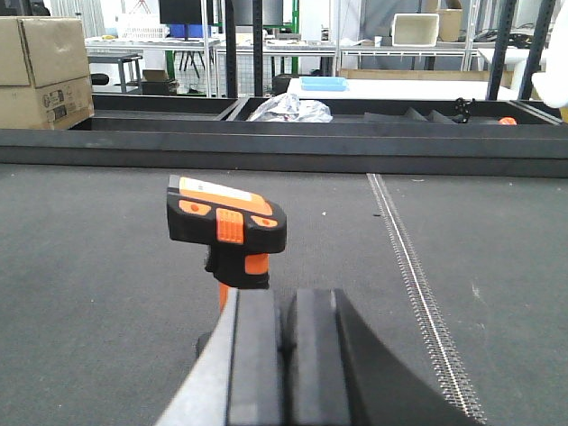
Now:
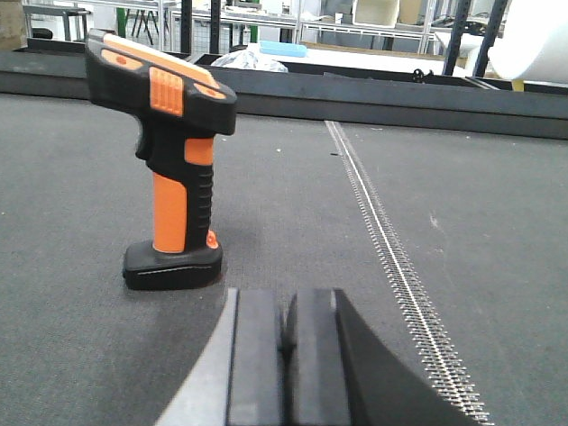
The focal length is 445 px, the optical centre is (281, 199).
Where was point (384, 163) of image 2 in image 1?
[426, 222]
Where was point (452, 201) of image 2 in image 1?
[493, 265]
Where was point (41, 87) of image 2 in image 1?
[110, 159]
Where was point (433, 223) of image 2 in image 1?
[475, 293]
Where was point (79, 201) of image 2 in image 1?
[153, 284]
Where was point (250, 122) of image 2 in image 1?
[296, 181]
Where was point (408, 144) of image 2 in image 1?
[450, 197]
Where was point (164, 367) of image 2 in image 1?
out of view
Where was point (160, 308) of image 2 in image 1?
hidden
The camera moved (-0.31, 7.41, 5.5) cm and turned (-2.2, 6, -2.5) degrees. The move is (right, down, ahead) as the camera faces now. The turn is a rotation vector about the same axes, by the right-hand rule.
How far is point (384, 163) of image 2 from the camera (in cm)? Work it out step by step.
In image 1: (426, 222)
Lens distortion: small
Without the rotation = (426, 222) rotated by (2.2, -6, 2.5) degrees = (375, 210)
Disparity in y = 210 − 163 = 47 px
Pixels from centre = 210 − 199 = 11 px
Depth = (focal length × move down − pixels from centre × move ahead) / disparity = (445 × 7.41 − 11 × 5.5) / 47 = (3297.45 − 60.5) / 47 = 3236.95 / 47 = 68.9 cm
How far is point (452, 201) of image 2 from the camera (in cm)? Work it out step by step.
In image 1: (493, 265)
Lens distortion: small
Without the rotation = (493, 265) rotated by (2.2, -6, 2.5) degrees = (435, 253)
Disparity in y = 253 − 201 = 52 px
Pixels from centre = 253 − 199 = 54 px
Depth = (focal length × move down − pixels from centre × move ahead) / disparity = (445 × 7.41 − 54 × 5.5) / 52 = (3297.45 − 297) / 52 = 3000.45 / 52 = 57.7 cm
